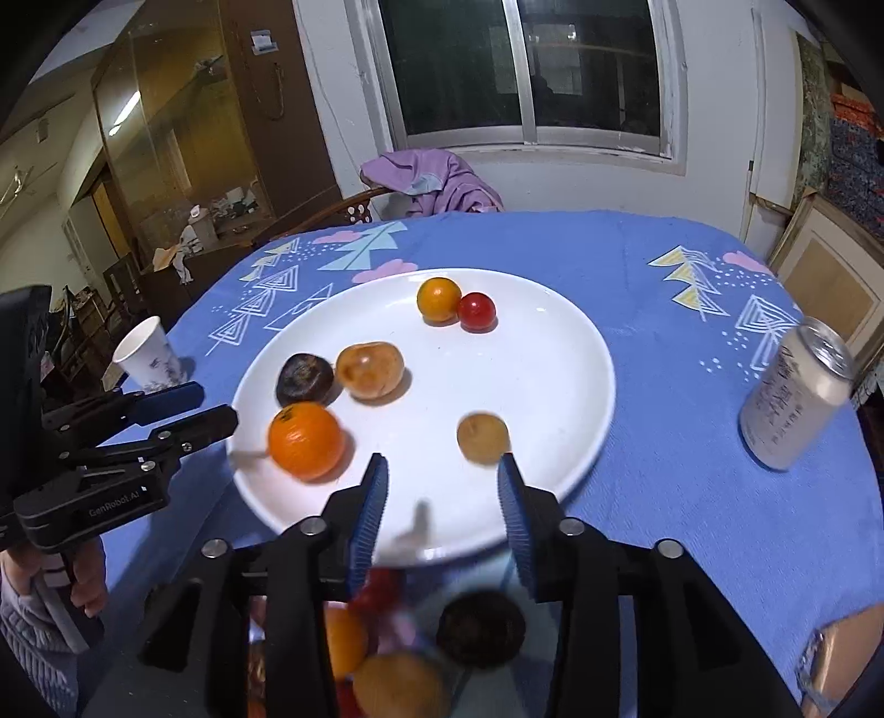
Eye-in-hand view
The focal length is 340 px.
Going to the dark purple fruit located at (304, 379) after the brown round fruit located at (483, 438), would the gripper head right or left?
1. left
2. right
1
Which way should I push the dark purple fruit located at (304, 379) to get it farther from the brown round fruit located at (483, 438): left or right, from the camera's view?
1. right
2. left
2
